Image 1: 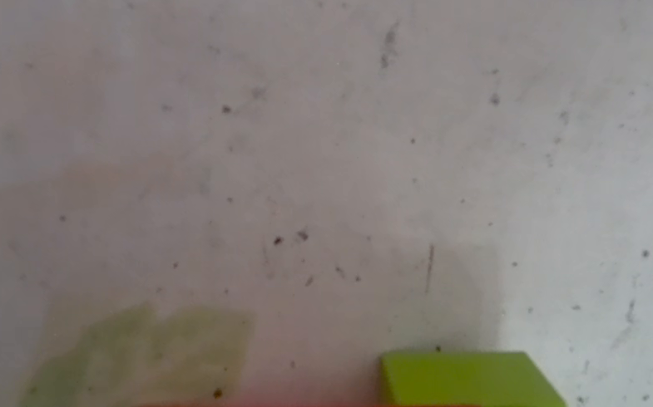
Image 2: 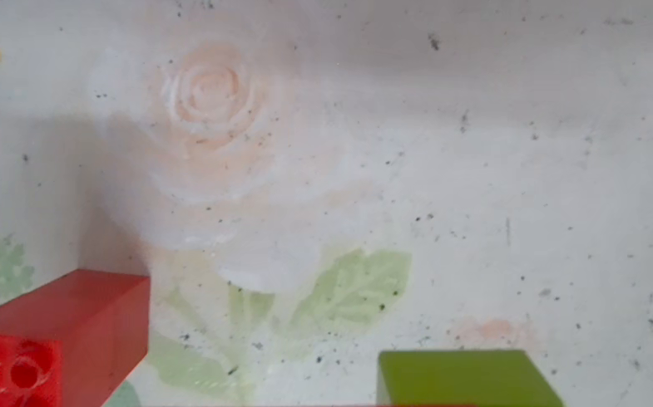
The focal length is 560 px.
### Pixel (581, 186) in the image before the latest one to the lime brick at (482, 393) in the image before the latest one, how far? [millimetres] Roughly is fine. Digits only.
54

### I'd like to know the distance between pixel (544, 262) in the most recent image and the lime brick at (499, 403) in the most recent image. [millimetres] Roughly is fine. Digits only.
131

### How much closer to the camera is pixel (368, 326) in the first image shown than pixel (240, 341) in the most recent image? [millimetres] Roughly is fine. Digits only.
114

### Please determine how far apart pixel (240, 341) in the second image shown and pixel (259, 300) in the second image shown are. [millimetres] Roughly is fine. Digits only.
19

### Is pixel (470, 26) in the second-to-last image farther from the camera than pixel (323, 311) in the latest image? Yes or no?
No.

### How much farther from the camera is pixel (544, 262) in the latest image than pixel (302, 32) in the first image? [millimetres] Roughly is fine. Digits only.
127

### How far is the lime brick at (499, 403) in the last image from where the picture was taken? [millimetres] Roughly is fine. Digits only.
105

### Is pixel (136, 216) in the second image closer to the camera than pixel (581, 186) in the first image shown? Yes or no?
No.

